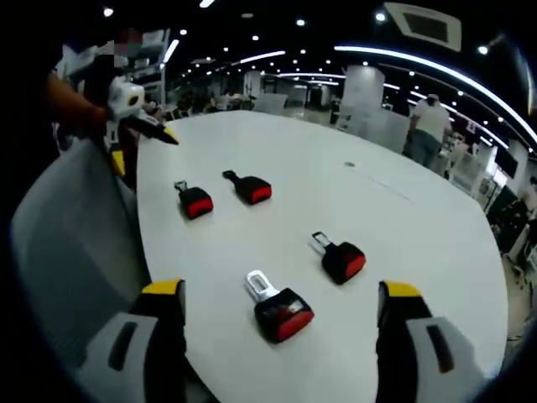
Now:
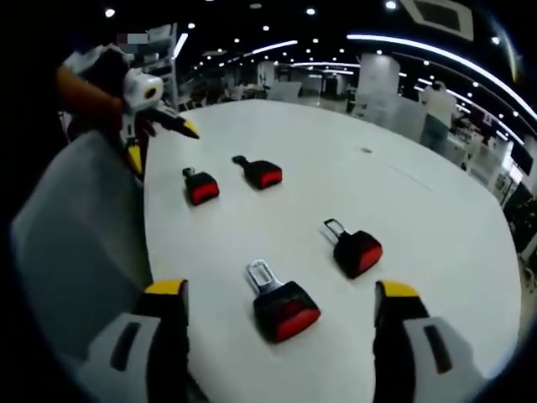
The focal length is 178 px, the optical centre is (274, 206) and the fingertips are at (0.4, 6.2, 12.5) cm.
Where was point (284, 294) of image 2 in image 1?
[281, 299]
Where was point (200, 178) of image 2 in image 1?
[193, 193]
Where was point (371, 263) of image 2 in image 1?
[356, 270]
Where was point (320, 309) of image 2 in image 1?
[314, 311]
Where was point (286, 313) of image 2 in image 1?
[284, 316]
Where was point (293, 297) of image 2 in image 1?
[289, 302]
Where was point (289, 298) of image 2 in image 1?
[285, 303]
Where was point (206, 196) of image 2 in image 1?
[201, 210]
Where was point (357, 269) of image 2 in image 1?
[344, 276]
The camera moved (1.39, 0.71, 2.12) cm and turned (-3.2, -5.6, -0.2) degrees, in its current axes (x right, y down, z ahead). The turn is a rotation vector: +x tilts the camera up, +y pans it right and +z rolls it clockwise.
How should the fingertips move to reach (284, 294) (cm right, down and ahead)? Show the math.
Match in image 1: (281, 299)
Lens distortion: small
Corrected for the turn = (281, 299) rotated by (3.2, 5.6, 0.2) degrees = (298, 287)
Disparity in x = 298 - 284 = 14 px
Pixels from centre = 298 - 274 = 24 px
Depth = (focal length × move right - pixels from centre × move ahead) / disparity = (178 × 1.39 - 24 × 2.12) / 14 = (247.42 - 50.88) / 14 = 196.54 / 14 = 14.0 cm
Right of the camera ≈ 0.9 cm
Down from the camera ≈ 7.6 cm
From the fingertips = (right, down, depth) - fingertips = (0.9, 7.6, 14.0) - (0.4, 6.2, 12.5) = (0.5, 1.4, 1.5) cm
Between the fingers? maybe
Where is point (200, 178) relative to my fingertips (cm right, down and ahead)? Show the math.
Match in image 1: (193, 193)
Lens distortion: too large to triangulate
Depth ≈ 29.0 cm
Right of the camera ≈ -12.9 cm
Down from the camera ≈ -4.9 cm
From the fingertips = (right, down, depth) - fingertips = (-12.9, -4.9, 29.0) - (0.4, 6.2, 12.5) = (-13.3, -11.1, 16.5) cm
Between the fingers? no
